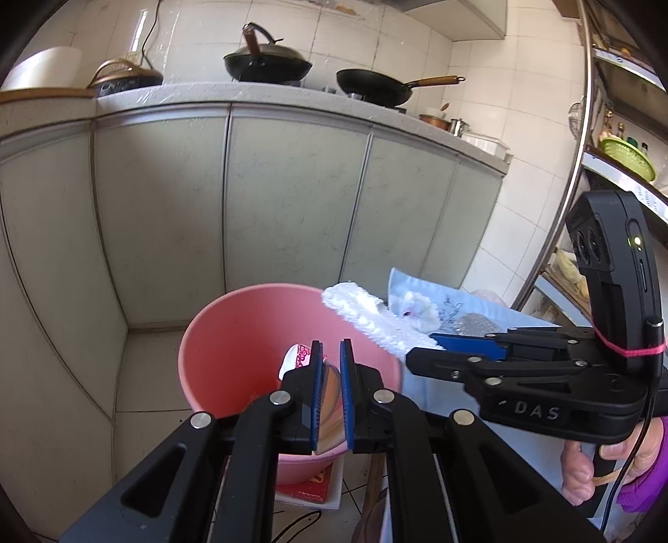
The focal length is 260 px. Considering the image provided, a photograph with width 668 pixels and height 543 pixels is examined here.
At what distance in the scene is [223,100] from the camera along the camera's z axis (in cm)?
45.7

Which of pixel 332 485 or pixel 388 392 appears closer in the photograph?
pixel 388 392

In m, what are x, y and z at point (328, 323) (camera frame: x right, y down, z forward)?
(-0.004, 0.054, 0.342)

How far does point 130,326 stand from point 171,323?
164mm

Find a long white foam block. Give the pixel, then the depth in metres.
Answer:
(368, 315), 0.177 metres

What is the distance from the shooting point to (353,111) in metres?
0.58

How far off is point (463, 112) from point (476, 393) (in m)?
1.55

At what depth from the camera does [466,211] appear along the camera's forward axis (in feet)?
3.25

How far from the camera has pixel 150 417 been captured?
50.8 centimetres

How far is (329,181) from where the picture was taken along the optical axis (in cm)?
69.9

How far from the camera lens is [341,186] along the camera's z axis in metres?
0.72

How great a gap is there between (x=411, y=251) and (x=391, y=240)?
0.12 meters

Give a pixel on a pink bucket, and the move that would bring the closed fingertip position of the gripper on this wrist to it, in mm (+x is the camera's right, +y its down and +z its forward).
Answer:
(234,334), offset (-125, 32, 180)

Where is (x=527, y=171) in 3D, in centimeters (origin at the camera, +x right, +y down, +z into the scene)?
(88.6, -50.4, 83.3)

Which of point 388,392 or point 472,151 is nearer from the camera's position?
point 388,392

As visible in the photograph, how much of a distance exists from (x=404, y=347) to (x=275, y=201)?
0.61m

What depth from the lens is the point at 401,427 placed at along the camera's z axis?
65 mm

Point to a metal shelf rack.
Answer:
(572, 176)

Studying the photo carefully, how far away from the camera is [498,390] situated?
83 mm
